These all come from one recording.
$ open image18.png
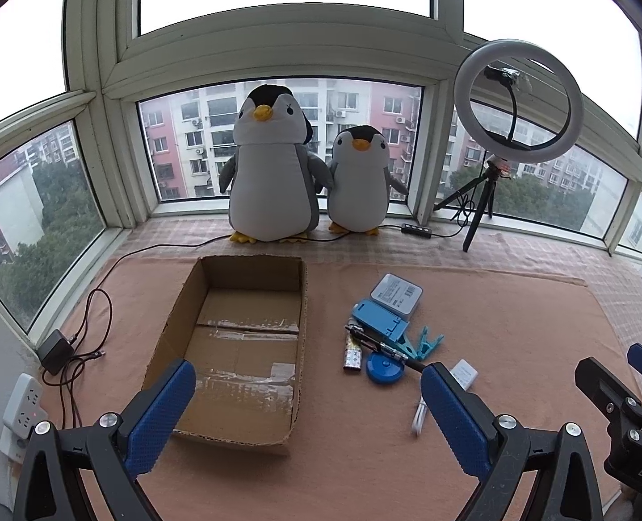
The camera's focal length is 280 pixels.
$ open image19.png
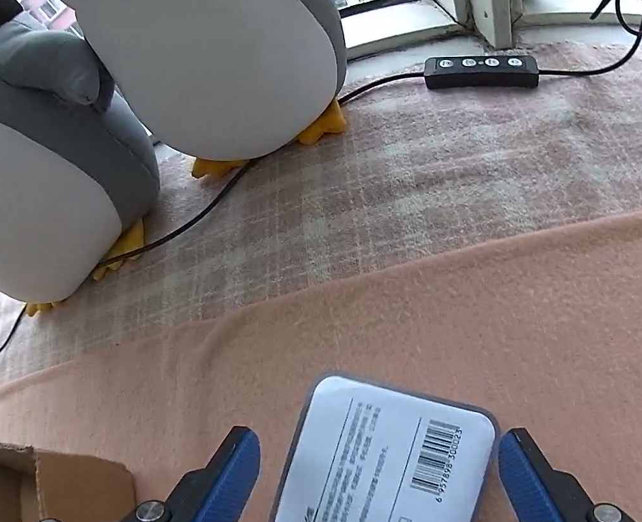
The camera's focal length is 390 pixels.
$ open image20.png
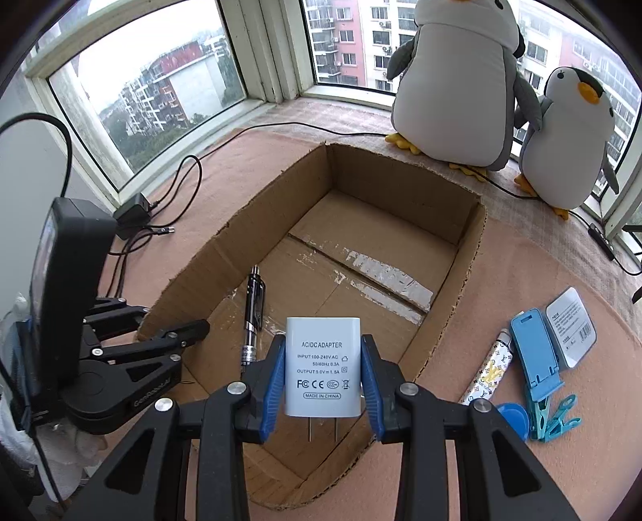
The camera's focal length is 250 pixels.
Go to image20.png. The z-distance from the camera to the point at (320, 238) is 23.8 cm.
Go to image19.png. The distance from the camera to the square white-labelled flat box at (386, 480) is 11.2 cm.
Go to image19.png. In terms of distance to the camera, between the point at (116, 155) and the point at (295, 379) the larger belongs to the point at (116, 155).
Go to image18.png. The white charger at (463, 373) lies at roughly 30.0 cm from the camera.
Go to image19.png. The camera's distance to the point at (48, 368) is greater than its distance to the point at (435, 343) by 10.1 cm.
